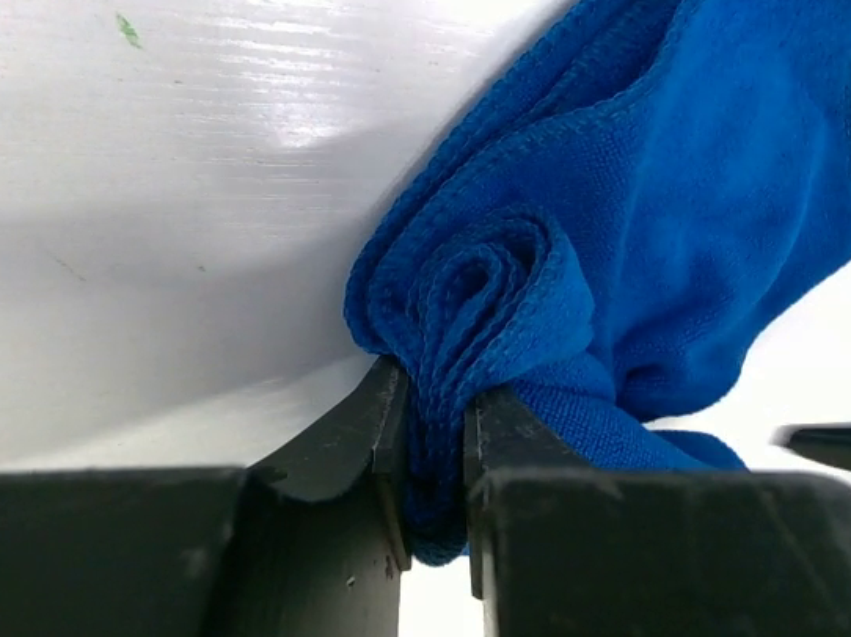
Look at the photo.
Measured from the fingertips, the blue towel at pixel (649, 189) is 7 centimeters away.
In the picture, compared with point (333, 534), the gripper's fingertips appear higher.
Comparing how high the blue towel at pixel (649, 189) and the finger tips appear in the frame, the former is higher.
